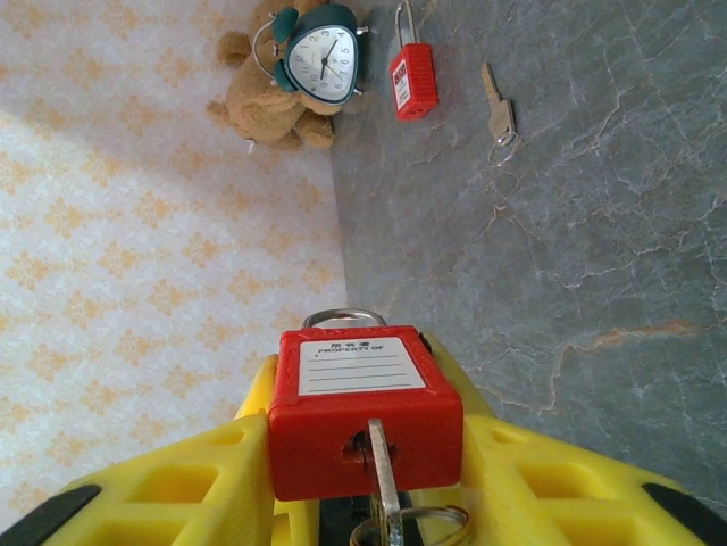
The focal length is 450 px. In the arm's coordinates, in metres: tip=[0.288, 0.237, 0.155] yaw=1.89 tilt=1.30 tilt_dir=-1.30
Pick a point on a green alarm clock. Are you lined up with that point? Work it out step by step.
Green alarm clock: pixel (316, 67)
Where the gripper would land, going straight down: (369, 436)
Offset right in the picture ≈ -0.438 m
Offset up in the picture ≈ 0.080 m
Picture right, in the arm's axes = (cos(yaw), sin(yaw)) = (cos(1.89), sin(1.89)) = (-0.314, 0.949)
Picture up, in the arm's axes = (-sin(yaw), cos(yaw)) = (-0.949, -0.314)
Move = offset right * picture right + offset up * picture up = -0.438 * (-0.314, 0.949) + 0.080 * (-0.949, -0.314) = (0.062, -0.441) m
Goal = tip + move = (0.288, 0.237) + (0.062, -0.441) = (0.350, -0.204) m
Length of the move = sqrt(0.062^2 + (-0.441)^2) = 0.445 m
Lined up (within 0.02 m)? 0.445 >= 0.02, so no
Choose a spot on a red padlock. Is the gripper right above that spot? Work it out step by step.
Red padlock: pixel (412, 67)
Where the gripper would land, going straight down: (369, 436)
Offset right in the picture ≈ -0.266 m (measured parallel to the ground, though from here the point appears right of the landing spot)
Offset up in the picture ≈ 0.076 m
Picture right, in the arm's axes = (cos(yaw), sin(yaw)) = (cos(1.89), sin(1.89)) = (-0.314, 0.949)
Picture up, in the arm's axes = (-sin(yaw), cos(yaw)) = (-0.949, -0.314)
Move = offset right * picture right + offset up * picture up = -0.266 * (-0.314, 0.949) + 0.076 * (-0.949, -0.314) = (0.011, -0.276) m
Goal = tip + move = (0.288, 0.237) + (0.011, -0.276) = (0.299, -0.039) m
Length of the move = sqrt(0.011^2 + (-0.276)^2) = 0.276 m
Lined up (within 0.02 m)? 0.276 >= 0.02, so no
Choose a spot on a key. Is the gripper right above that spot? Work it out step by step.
Key: pixel (501, 108)
Where the gripper would land, going straight down: (369, 436)
Offset right in the picture ≈ -0.171 m (measured parallel to the ground, though from here the point appears right of the landing spot)
Offset up in the picture ≈ 0.053 m
Picture right, in the arm's axes = (cos(yaw), sin(yaw)) = (cos(1.89), sin(1.89)) = (-0.314, 0.949)
Picture up, in the arm's axes = (-sin(yaw), cos(yaw)) = (-0.949, -0.314)
Move = offset right * picture right + offset up * picture up = -0.171 * (-0.314, 0.949) + 0.053 * (-0.949, -0.314) = (0.003, -0.179) m
Goal = tip + move = (0.288, 0.237) + (0.003, -0.179) = (0.291, 0.058) m
Length of the move = sqrt(0.003^2 + (-0.179)^2) = 0.179 m
Lined up (within 0.02 m)? 0.179 >= 0.02, so no
